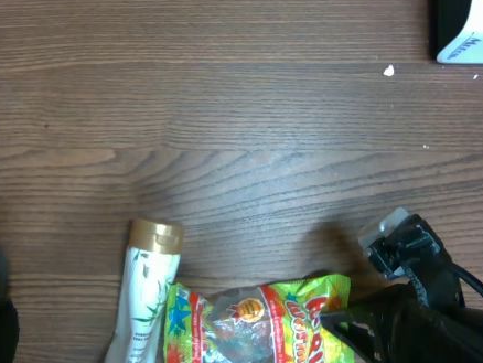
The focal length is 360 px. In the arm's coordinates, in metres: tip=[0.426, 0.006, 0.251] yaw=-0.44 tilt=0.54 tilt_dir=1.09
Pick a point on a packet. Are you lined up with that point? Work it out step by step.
Packet: at (247, 341)
Going straight down, the gripper lands at: (194, 248)
Offset right in the picture ~ 0.046 m
Offset up in the picture ~ -0.078 m
Picture right, in the arm's axes = (cos(yaw), sin(yaw)) = (cos(-0.44), sin(-0.44)) = (0.905, -0.426)
Picture up, in the arm's axes = (-sin(yaw), cos(yaw)) = (0.426, 0.905)
Move = offset right * picture right + offset up * picture up = 0.046 * (0.905, -0.426) + (-0.078) * (0.426, 0.905) = (0.008, -0.090) m
Goal = tip + move = (0.426, 0.006) + (0.008, -0.090) = (0.434, -0.084) m
Length of the move = sqrt(0.008**2 + (-0.090)**2) = 0.090 m
Lined up (within 0.02 m)? 0.090 >= 0.02, so no
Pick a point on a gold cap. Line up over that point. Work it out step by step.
Gold cap: at (157, 236)
Going straight down, the gripper lands at: (194, 248)
Offset right in the picture ~ -0.031 m
Offset up in the picture ~ 0.013 m
Picture right, in the arm's axes = (cos(yaw), sin(yaw)) = (cos(-0.44), sin(-0.44)) = (0.905, -0.426)
Picture up, in the arm's axes = (-sin(yaw), cos(yaw)) = (0.426, 0.905)
Move = offset right * picture right + offset up * picture up = -0.031 * (0.905, -0.426) + 0.013 * (0.426, 0.905) = (-0.023, 0.025) m
Goal = tip + move = (0.426, 0.006) + (-0.023, 0.025) = (0.403, 0.031) m
Length of the move = sqrt((-0.023)**2 + 0.025**2) = 0.034 m
Already lined up (within 0.02 m)? 0.034 >= 0.02, so no
